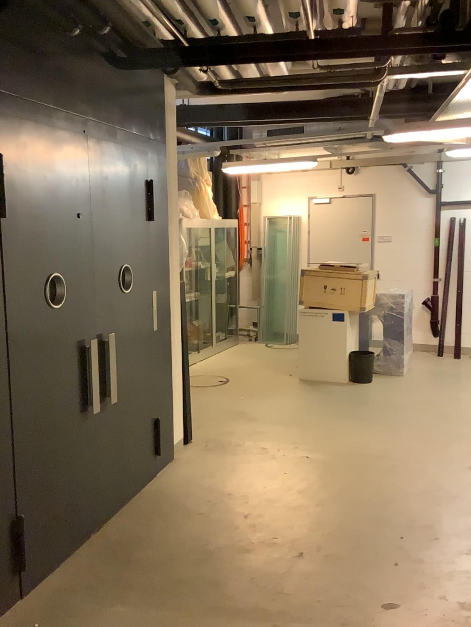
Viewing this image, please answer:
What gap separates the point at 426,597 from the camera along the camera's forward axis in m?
3.35

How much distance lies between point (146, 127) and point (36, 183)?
53.3 inches

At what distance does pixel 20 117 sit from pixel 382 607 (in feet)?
9.01

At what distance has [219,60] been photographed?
11.5 ft

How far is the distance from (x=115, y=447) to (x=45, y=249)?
60.3 inches

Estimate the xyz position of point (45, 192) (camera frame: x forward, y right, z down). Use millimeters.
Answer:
(3508, -996, -634)

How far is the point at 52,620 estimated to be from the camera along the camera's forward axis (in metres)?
3.19

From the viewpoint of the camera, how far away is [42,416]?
3.59 metres

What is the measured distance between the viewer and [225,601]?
3344 mm

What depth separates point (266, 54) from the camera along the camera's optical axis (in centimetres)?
344

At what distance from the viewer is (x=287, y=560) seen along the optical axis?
376 cm

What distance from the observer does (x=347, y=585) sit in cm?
348

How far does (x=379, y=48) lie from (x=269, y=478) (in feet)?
9.98

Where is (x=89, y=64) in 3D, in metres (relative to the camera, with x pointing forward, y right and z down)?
(2.30, -0.50, -0.86)

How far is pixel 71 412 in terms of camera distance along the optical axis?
3.88 meters

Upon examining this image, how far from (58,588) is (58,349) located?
1258 millimetres

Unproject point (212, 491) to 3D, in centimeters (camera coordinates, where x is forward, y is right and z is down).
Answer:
(475, -16, 126)
